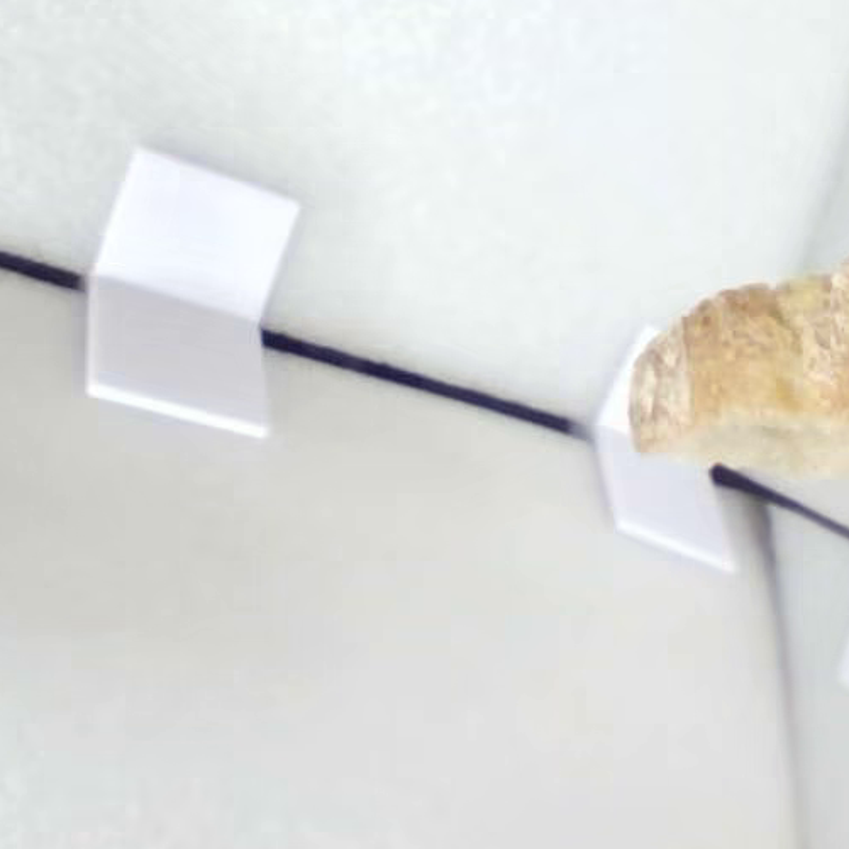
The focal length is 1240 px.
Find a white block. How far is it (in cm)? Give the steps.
Pixel: (199, 229)
Edges: (96, 268), (264, 310)
Size in pixels = √((264 - 96)² + (310 - 268)²) = 173 px
Physical size ≈ 7.1 cm
Depth = focal length × physical size / size in pixels = 1240 × 7.1 / 173 = 50.9 cm
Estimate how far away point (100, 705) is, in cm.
40.2
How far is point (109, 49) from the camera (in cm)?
48.9
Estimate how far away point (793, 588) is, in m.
0.584
